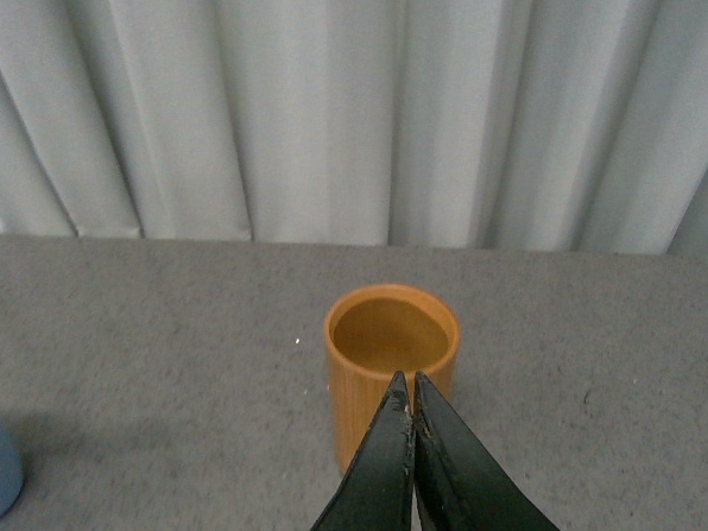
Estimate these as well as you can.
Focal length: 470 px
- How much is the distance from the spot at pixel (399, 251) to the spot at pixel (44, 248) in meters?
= 0.435
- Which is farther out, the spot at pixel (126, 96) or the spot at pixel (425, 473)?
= spot at pixel (126, 96)
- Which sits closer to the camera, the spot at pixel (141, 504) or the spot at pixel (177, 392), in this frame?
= spot at pixel (141, 504)
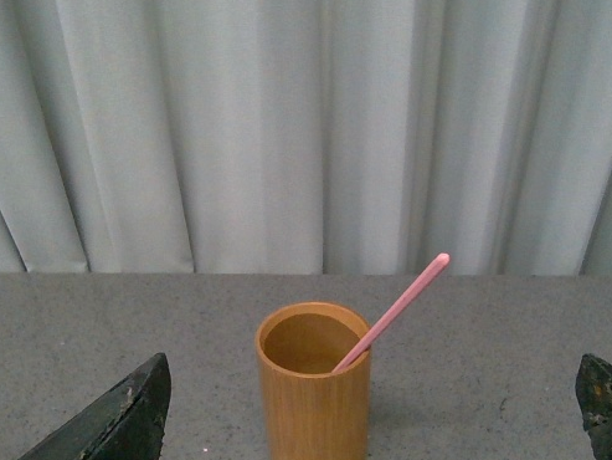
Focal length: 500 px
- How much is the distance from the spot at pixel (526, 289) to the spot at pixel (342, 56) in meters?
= 0.363
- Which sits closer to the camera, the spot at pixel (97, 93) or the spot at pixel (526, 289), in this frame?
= spot at pixel (97, 93)
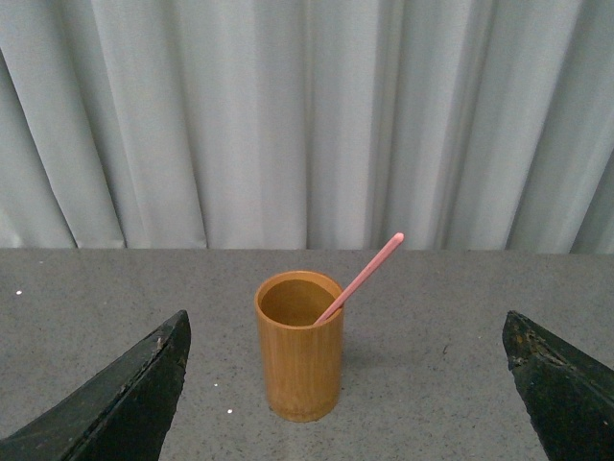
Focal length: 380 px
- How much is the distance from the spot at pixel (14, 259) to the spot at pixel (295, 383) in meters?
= 0.548
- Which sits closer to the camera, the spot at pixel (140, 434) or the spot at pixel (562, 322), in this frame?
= spot at pixel (140, 434)
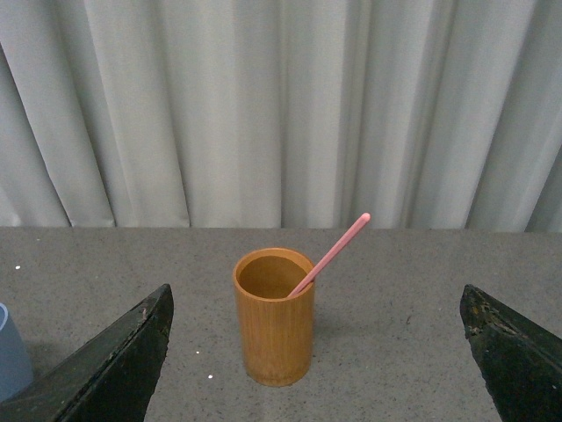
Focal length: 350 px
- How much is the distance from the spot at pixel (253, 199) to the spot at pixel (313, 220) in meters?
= 0.127
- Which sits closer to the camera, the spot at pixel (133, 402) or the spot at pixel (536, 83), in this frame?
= spot at pixel (133, 402)
